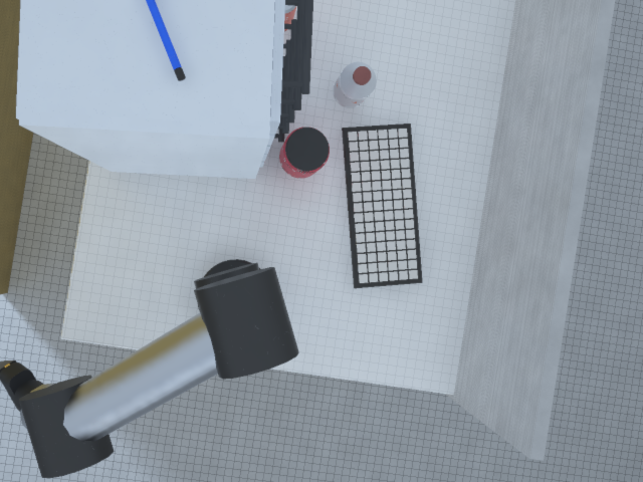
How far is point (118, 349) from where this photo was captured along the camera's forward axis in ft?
6.837

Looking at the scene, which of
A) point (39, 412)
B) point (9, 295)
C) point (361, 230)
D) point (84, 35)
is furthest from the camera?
point (9, 295)

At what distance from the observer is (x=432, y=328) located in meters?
1.480

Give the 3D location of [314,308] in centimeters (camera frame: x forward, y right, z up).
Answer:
(145.5, -1.2, -12.7)

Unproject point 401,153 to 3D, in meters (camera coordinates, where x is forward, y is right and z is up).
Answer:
(1.453, 0.149, 0.164)

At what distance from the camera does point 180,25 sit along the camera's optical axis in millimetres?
826

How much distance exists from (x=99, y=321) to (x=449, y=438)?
1162 millimetres

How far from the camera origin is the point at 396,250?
57.34 inches

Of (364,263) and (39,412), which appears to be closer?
(39,412)

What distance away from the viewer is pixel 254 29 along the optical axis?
834 millimetres

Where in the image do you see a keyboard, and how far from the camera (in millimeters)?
(382, 205), 1450 millimeters

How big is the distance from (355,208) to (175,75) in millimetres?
666

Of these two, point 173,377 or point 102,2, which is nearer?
point 102,2

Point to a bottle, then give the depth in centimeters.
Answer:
(354, 84), 133.2 centimeters

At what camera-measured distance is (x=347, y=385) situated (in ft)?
7.064

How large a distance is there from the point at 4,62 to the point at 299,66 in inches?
39.57

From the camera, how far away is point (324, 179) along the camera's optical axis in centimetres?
145.4

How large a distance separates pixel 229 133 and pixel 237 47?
0.303 feet

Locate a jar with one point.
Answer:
[303,152]

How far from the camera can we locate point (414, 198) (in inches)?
57.46
